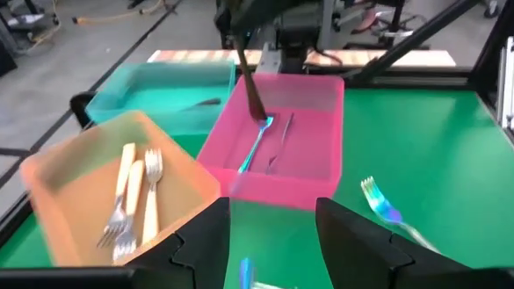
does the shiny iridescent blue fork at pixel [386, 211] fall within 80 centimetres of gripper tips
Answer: Yes
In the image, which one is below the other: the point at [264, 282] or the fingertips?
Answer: The point at [264, 282]
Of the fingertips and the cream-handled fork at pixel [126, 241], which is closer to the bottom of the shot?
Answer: The cream-handled fork at pixel [126, 241]
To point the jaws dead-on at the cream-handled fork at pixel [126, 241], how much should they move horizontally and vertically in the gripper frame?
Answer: Left by 16.5 centimetres and down by 16.4 centimetres
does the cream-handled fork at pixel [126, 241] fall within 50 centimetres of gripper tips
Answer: Yes
